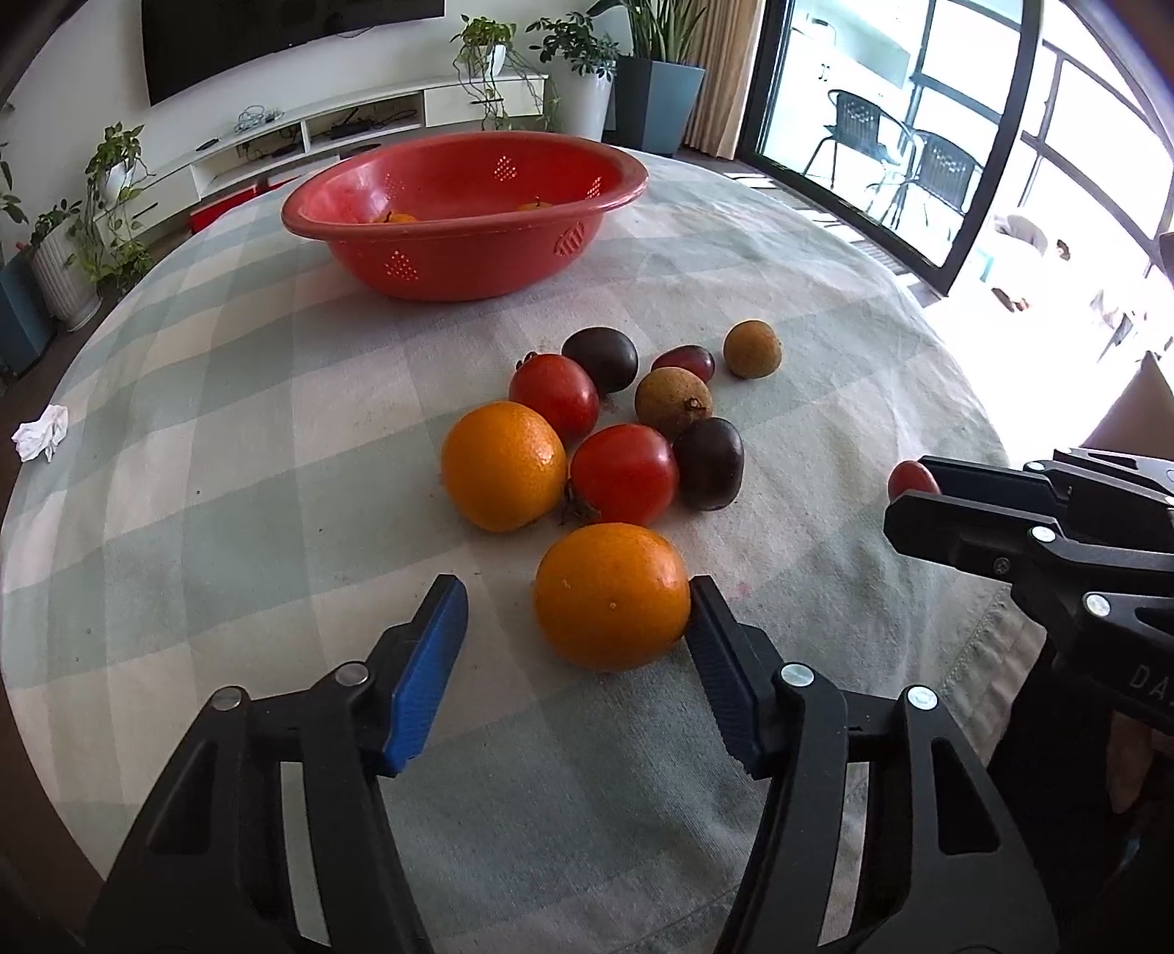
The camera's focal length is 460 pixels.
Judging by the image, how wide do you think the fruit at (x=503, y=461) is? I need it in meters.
The fruit at (x=503, y=461): about 0.035 m.
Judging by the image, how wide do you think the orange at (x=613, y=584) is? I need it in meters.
The orange at (x=613, y=584): about 0.037 m.
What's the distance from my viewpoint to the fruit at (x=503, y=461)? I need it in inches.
Roughly 4.8 in.
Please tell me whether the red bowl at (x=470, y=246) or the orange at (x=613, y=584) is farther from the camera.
It's the red bowl.
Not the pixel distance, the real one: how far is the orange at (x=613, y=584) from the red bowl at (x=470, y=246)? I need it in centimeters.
Estimated: 14.2 cm.
